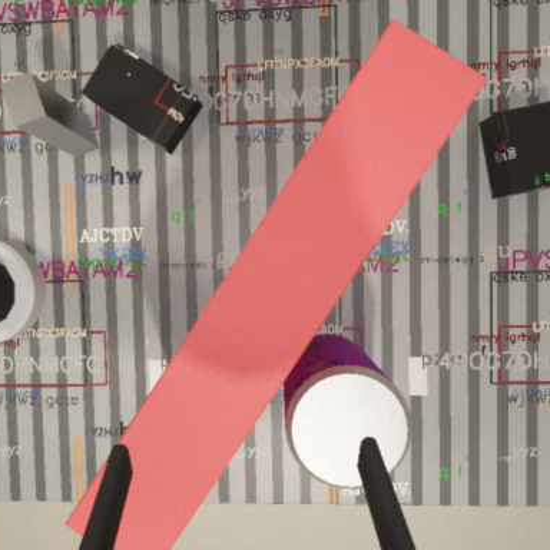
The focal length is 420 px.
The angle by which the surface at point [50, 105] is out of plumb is 0°.
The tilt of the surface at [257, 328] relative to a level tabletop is 0°.
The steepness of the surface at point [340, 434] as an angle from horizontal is 0°.
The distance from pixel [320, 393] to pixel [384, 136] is 14.7 cm.
